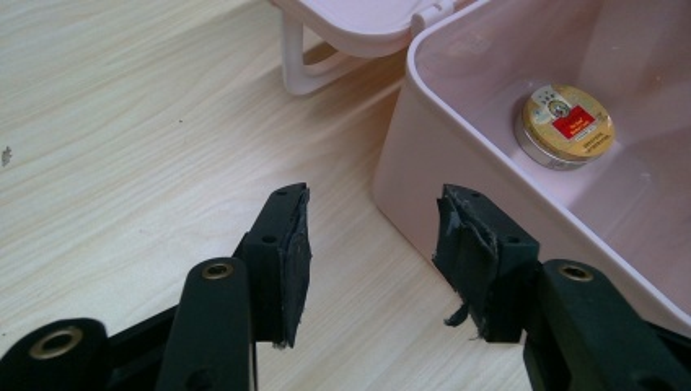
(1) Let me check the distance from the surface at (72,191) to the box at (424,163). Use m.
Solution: approx. 0.235 m
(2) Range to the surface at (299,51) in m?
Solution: approx. 0.230 m
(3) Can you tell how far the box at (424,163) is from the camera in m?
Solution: approx. 0.173 m
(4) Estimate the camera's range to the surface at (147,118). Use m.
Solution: approx. 0.270 m
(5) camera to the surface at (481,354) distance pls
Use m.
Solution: approx. 0.221 m
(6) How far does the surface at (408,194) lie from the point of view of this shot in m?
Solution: approx. 0.205 m
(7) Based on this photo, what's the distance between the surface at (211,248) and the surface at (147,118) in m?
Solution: approx. 0.120 m
